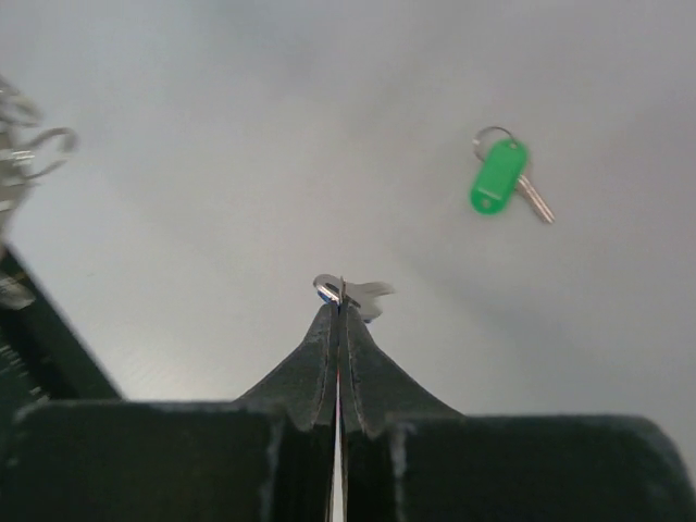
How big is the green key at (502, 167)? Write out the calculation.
True size ≈ 4.9 cm
Opposite edges: (482, 213), (515, 140)
Apparent size = √((515 − 482)² + (213 − 140)²) = 80 px
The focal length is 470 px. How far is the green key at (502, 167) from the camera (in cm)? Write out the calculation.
Depth = focal length × true size ÷ apparent size = 470 × 4.9 ÷ 80 = 28.8 cm
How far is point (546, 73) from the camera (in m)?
0.296
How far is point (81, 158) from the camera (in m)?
0.315
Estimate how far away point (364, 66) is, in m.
0.310
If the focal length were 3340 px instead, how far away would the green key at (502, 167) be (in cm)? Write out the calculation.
Depth = focal length × true size ÷ apparent size = 3340 × 4.9 ÷ 80 = 204.6 cm
